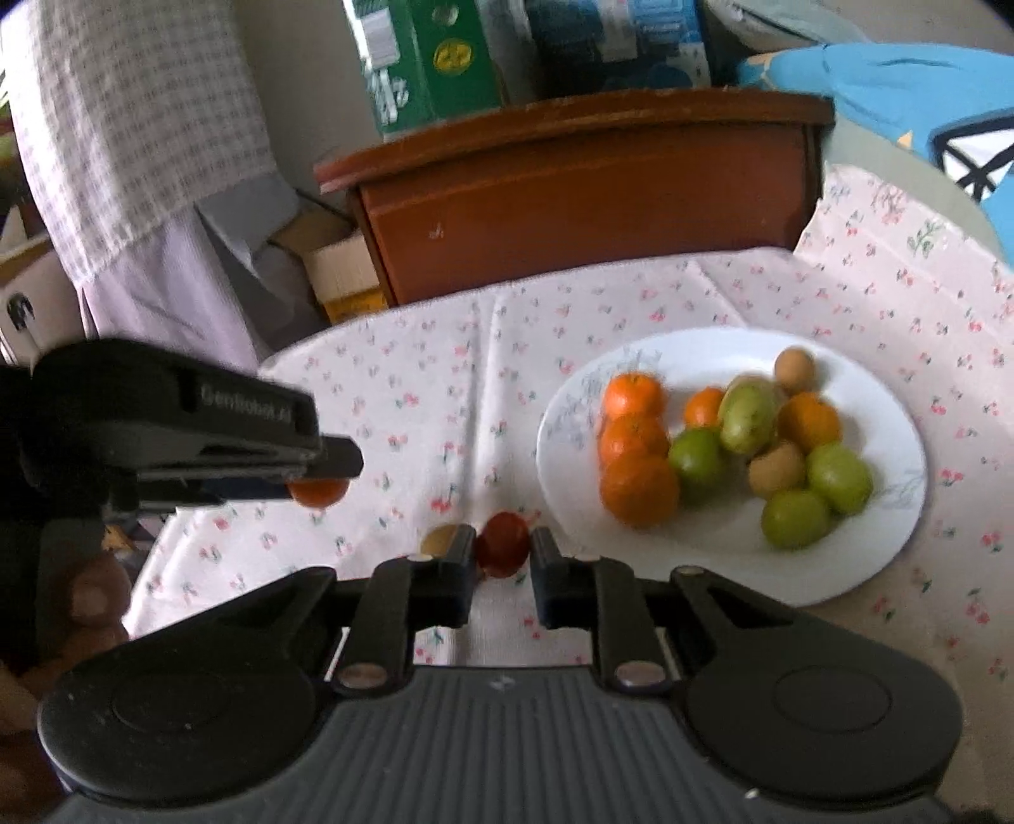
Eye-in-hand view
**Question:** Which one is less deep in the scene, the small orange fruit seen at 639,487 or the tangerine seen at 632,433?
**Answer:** The small orange fruit.

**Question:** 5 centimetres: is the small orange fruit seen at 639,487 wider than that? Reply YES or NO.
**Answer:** NO.

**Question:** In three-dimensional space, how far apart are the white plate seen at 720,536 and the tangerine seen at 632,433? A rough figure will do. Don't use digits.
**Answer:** Six centimetres.

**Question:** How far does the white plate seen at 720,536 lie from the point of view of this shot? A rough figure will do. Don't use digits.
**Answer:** Eighteen centimetres.

